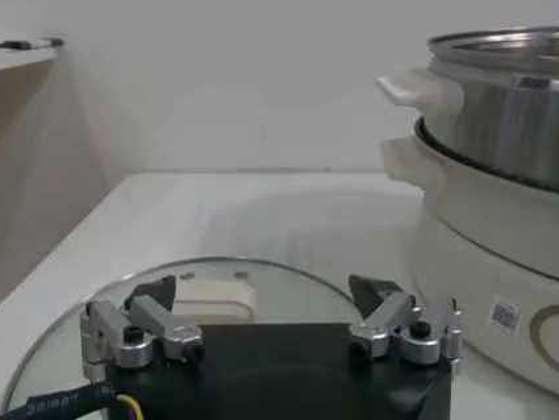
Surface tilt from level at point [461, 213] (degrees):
82°
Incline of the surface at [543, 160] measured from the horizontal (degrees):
87°
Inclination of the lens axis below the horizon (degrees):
25°
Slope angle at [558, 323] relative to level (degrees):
84°
